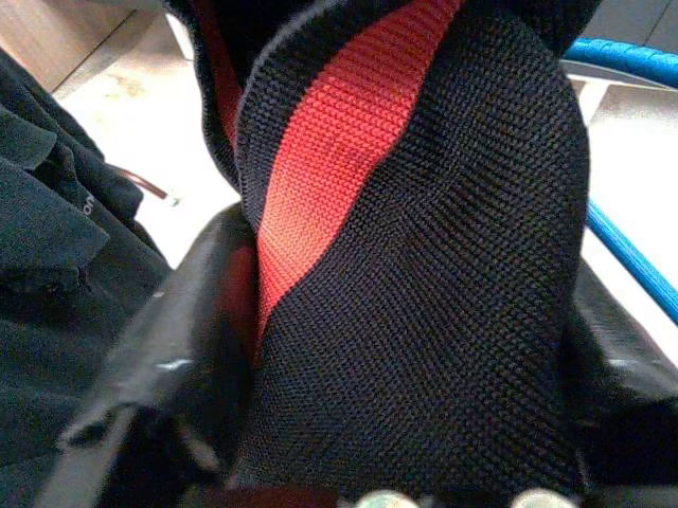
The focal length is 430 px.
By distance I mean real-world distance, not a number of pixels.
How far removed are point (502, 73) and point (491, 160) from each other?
1.2 cm

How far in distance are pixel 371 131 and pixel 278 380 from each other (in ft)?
0.140

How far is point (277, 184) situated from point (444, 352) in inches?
1.51

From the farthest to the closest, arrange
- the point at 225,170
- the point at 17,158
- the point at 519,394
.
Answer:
the point at 17,158 → the point at 225,170 → the point at 519,394

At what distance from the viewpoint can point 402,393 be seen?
64 mm

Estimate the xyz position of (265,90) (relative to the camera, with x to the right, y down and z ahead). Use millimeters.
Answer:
(-11, -25, 67)

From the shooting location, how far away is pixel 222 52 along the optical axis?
0.077m

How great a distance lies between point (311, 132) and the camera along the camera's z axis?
68 millimetres

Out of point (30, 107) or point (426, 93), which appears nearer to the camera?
point (426, 93)

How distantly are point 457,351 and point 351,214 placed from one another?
2.7 cm

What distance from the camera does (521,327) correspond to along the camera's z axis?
0.190 ft

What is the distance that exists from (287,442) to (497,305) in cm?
3.9

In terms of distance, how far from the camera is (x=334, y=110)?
66 mm

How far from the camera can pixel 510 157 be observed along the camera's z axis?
6.0cm

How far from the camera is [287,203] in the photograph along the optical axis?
7.4 cm

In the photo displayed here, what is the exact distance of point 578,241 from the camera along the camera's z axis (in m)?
0.060

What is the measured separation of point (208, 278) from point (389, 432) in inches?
1.44

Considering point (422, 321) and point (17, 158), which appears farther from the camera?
point (17, 158)

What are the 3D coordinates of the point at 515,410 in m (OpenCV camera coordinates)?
(0.024, 0.021, 0.057)

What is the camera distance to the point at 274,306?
7.4 centimetres

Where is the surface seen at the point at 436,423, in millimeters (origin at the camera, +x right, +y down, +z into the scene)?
(14, 25, 61)

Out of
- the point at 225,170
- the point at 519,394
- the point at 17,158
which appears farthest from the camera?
the point at 17,158
